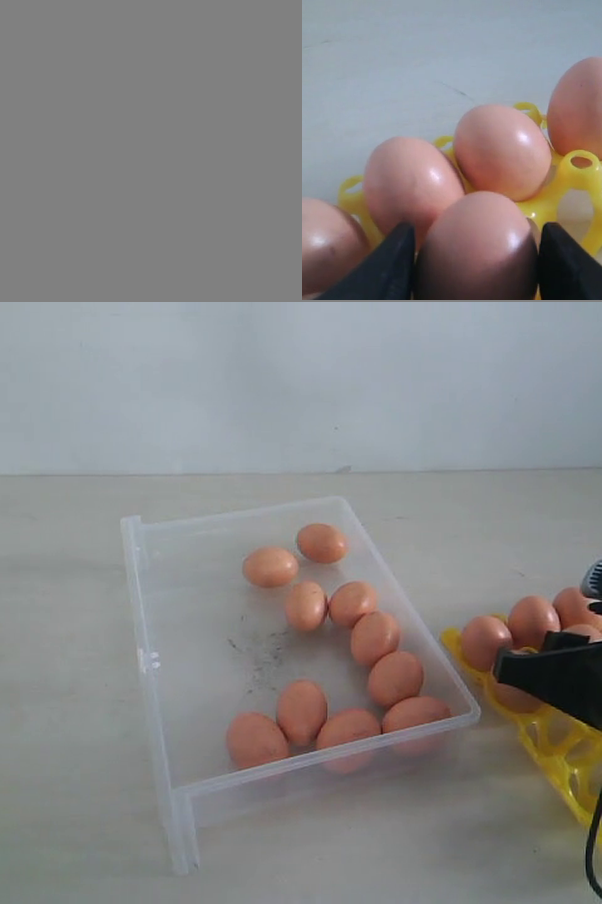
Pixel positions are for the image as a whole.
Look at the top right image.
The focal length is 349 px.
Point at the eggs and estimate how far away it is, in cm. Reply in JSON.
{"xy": [502, 150], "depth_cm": 15.1}
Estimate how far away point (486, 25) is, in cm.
34.6
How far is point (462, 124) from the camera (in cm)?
16.5
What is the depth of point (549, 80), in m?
0.28
